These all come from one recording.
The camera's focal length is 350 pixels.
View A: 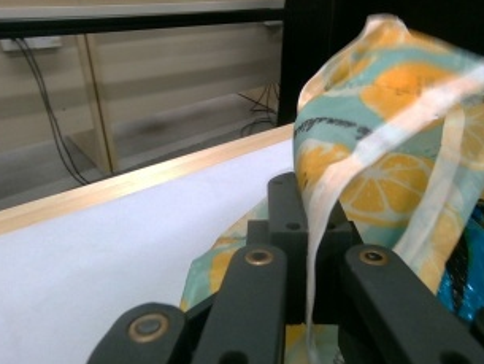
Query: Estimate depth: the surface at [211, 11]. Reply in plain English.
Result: That's 48.0 inches.
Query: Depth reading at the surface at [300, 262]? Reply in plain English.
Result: Looks like 3.2 inches.
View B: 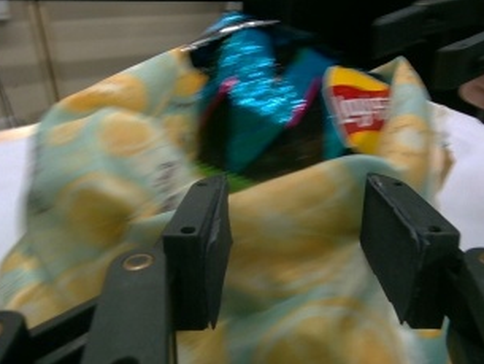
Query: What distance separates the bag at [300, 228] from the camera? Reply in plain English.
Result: The camera is 4.1 inches from the bag at [300, 228].
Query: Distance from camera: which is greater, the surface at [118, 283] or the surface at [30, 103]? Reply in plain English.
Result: The surface at [30, 103] is further.
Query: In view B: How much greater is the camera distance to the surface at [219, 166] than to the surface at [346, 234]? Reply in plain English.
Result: The surface at [219, 166] is 1.8 inches farther back.
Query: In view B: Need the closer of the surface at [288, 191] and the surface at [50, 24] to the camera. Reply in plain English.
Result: The surface at [288, 191] is closest.
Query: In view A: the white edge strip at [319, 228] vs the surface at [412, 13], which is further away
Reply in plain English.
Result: It would be the surface at [412, 13].
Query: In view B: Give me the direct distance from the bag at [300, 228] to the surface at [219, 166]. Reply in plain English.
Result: Close to 2.3 inches.
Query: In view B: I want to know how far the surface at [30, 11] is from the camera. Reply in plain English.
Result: Roughly 49.5 inches from the viewpoint.
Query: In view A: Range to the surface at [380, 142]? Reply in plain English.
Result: It's about 3.5 inches away.
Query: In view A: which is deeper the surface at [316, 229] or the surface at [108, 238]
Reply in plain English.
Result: The surface at [108, 238] is deeper.
